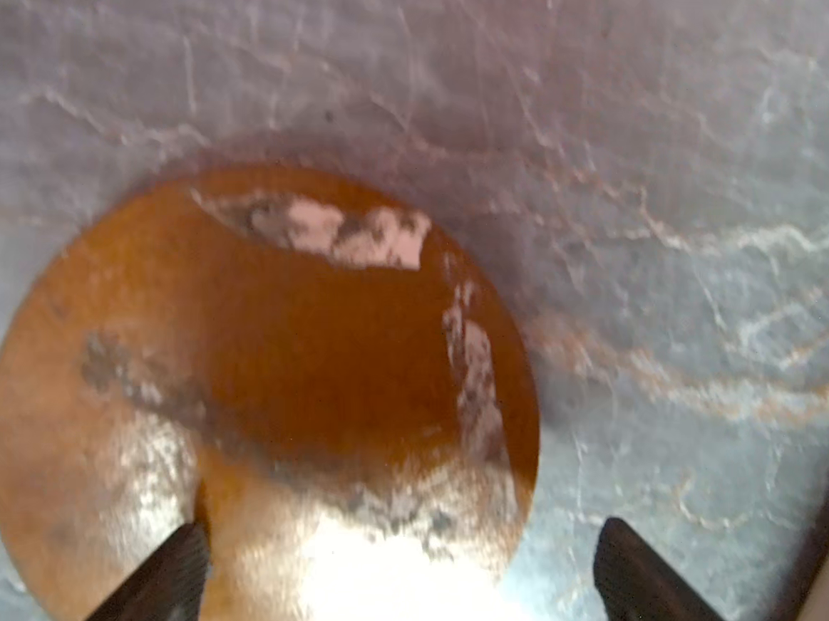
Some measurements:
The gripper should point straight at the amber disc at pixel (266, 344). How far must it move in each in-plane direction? left by 2.6 centimeters and up by 3.3 centimeters
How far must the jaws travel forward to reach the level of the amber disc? 1.9 centimeters
